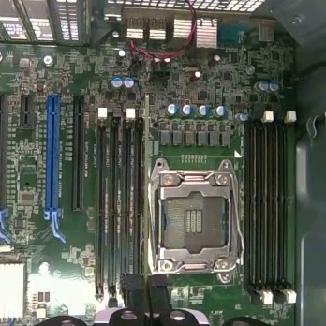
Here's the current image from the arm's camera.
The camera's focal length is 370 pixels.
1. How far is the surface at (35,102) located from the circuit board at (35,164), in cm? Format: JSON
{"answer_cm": 4.9}
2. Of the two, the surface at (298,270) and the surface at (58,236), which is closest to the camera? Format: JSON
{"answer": "surface at (58,236)"}
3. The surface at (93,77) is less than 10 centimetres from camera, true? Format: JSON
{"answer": false}
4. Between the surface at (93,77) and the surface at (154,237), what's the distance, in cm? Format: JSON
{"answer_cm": 13.8}
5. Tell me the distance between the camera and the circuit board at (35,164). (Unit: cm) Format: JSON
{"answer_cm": 28.3}
